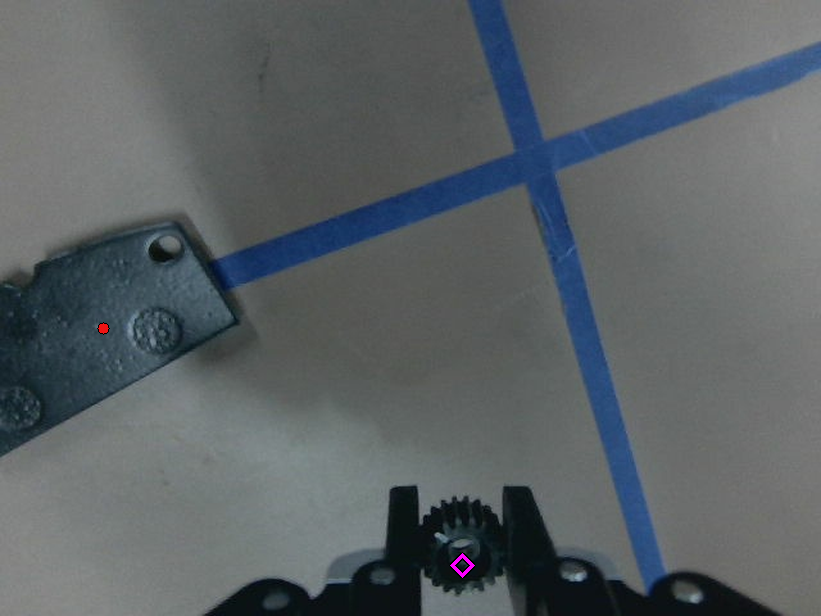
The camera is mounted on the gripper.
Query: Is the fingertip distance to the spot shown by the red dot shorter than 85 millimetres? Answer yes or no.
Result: no
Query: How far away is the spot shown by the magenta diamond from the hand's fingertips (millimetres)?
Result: approximately 10 millimetres
